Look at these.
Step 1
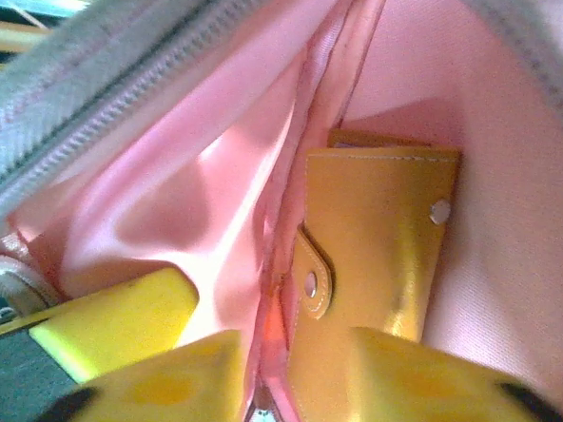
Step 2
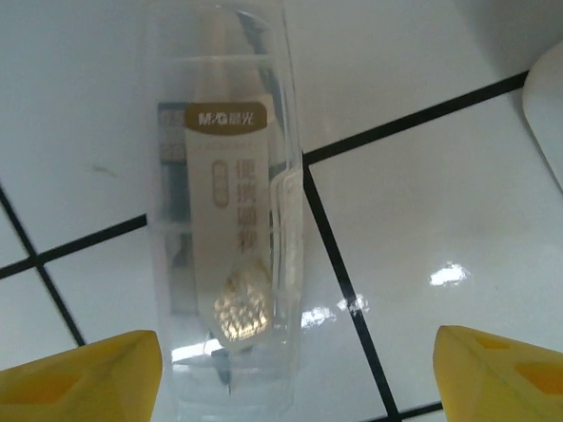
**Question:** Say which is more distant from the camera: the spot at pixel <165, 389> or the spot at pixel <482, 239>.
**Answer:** Between the spot at pixel <482, 239> and the spot at pixel <165, 389>, the one that lies farther from the camera is the spot at pixel <165, 389>.

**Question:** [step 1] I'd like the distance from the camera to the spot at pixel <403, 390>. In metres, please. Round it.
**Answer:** The depth at the spot at pixel <403, 390> is 0.06 m.

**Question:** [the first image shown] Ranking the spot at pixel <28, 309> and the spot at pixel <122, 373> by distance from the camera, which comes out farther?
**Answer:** Given the spot at pixel <28, 309> and the spot at pixel <122, 373>, the farther one from the lens is the spot at pixel <28, 309>.

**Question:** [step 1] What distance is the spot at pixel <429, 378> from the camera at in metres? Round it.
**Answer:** The spot at pixel <429, 378> appears at a camera distance of 0.07 m.

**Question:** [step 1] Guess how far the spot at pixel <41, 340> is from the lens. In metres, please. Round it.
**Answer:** The camera sees the spot at pixel <41, 340> at a depth of 0.09 m.

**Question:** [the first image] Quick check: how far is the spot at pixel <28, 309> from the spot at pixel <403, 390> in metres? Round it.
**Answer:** The distance of the spot at pixel <28, 309> from the spot at pixel <403, 390> is about 0.10 m.

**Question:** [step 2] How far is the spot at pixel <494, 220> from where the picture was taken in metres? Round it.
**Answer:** The spot at pixel <494, 220> has a depth from the camera of 0.12 m.

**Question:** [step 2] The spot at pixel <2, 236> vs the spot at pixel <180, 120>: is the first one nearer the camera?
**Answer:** no

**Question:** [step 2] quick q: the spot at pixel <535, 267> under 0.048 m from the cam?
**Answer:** no

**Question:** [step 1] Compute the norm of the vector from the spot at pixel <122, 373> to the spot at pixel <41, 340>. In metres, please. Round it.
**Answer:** As the crow flies, the spot at pixel <122, 373> to the spot at pixel <41, 340> is 0.04 m.

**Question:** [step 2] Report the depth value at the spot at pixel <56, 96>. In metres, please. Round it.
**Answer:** The spot at pixel <56, 96> appears at a camera distance of 0.12 m.

